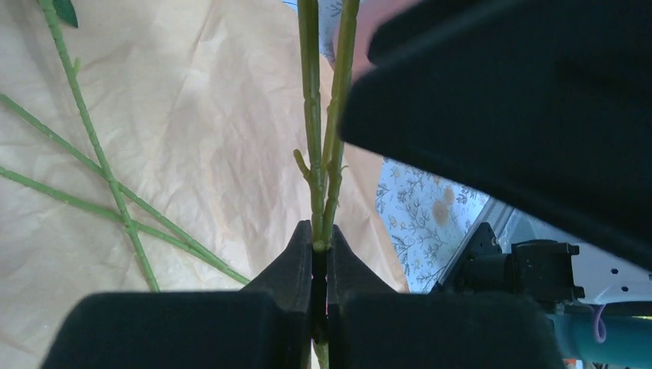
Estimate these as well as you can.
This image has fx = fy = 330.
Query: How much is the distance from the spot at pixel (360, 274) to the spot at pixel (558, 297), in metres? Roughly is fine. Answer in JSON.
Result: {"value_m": 0.39}
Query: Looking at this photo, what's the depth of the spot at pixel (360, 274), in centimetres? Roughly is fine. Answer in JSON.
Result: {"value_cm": 9}
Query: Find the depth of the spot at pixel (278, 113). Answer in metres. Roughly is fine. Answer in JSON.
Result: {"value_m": 0.32}
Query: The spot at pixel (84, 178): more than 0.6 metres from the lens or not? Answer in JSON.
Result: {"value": false}
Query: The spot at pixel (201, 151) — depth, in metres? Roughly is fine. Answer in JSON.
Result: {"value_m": 0.29}
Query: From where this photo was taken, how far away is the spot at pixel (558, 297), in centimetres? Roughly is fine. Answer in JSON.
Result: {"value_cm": 37}
